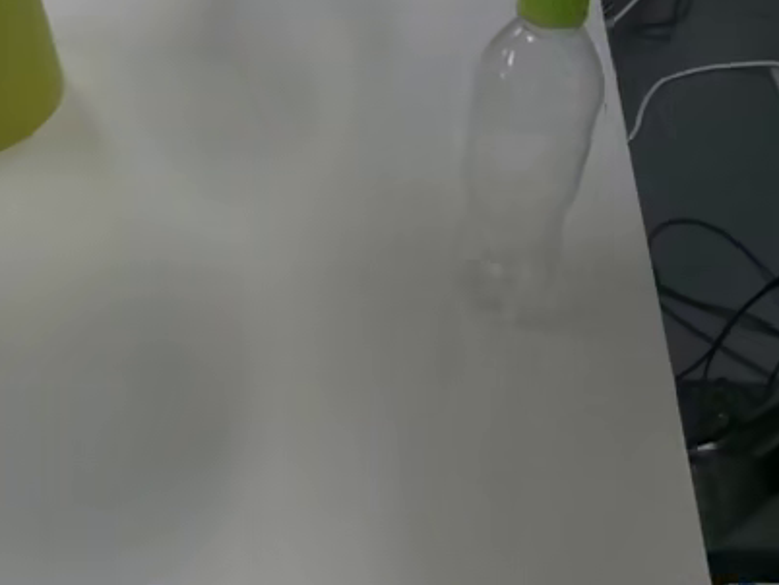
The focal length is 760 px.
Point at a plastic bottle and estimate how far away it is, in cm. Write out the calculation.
Location: (537, 97)
Opposite edges: (471, 123), (585, 154)
Apparent size = sqrt((585 - 471)**2 + (154 - 123)**2) = 118 px
Actual size ~ 6.0 cm
Depth = focal length * actual size / apparent size = 760 * 6.0 / 118 = 38.6 cm
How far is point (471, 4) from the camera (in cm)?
69.4
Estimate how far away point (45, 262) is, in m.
0.484
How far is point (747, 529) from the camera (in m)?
0.753
